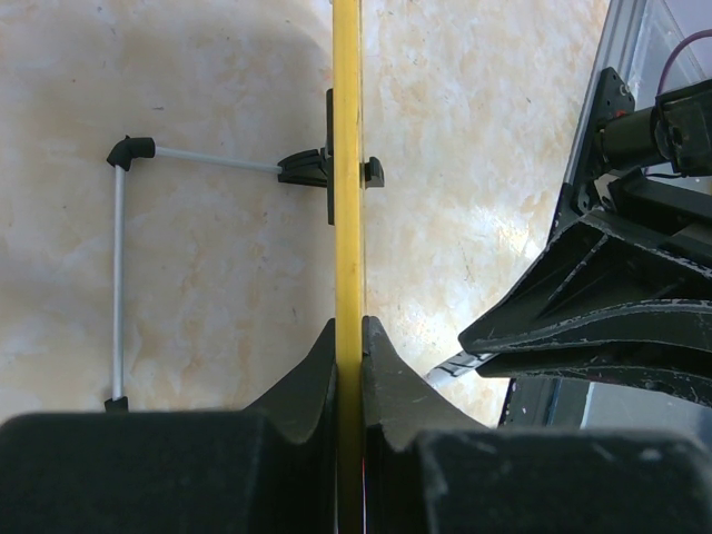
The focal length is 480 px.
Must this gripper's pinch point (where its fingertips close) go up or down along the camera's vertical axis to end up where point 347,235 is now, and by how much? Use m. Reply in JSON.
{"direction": "up", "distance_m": 0.026}

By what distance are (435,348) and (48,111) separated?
11.79 inches

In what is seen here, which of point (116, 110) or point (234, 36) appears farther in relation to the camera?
point (234, 36)

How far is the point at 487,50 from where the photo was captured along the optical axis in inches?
17.59

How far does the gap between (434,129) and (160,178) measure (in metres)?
0.228

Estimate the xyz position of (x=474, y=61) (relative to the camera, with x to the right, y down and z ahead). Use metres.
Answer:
(0.107, -0.186, 0.434)

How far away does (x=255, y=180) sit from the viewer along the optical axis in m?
0.299

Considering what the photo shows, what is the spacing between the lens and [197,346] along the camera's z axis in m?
0.273

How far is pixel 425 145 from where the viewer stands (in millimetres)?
392

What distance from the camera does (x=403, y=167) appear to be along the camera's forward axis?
1.232 feet

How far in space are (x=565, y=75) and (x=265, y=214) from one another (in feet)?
1.326

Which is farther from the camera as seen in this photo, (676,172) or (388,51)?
(676,172)

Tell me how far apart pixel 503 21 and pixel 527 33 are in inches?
1.55

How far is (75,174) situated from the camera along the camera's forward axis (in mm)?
241

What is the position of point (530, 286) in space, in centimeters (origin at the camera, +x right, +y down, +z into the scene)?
(8.1, 0.9, 22.3)

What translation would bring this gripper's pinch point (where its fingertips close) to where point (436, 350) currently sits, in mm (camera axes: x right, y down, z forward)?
(66, 48, 237)

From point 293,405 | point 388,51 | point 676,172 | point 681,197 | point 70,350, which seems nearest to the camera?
point 293,405

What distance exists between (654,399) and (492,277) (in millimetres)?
343

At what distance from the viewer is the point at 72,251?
23.8 centimetres

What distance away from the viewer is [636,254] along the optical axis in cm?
18.4

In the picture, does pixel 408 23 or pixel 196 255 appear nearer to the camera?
pixel 196 255

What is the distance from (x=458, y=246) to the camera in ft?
1.342

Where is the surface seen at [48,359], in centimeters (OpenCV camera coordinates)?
(-14.9, 4.5, 22.9)

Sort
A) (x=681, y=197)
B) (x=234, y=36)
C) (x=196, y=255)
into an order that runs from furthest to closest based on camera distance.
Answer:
1. (x=234, y=36)
2. (x=196, y=255)
3. (x=681, y=197)

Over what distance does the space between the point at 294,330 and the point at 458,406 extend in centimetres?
17.1

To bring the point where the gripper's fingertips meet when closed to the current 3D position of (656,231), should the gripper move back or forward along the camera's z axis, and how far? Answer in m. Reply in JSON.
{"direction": "forward", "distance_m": 0.044}

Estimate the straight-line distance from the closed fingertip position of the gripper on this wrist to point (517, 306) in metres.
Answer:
0.103
